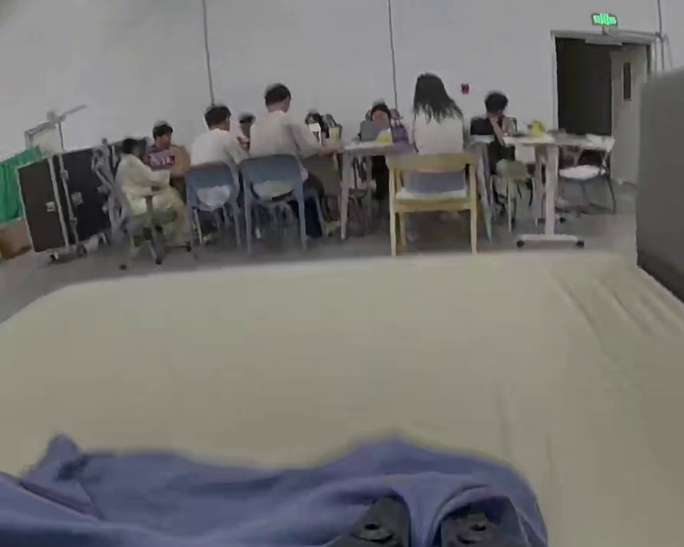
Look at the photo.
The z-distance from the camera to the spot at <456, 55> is 5.21 metres.
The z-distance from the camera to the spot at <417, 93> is 2.76 metres.
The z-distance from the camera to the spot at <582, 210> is 4.06 metres.
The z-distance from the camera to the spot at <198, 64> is 5.89 metres.
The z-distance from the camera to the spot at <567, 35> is 4.81 metres.
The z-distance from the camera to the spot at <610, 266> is 1.00 metres.
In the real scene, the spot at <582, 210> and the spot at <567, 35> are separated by 2.66 metres, point to point.
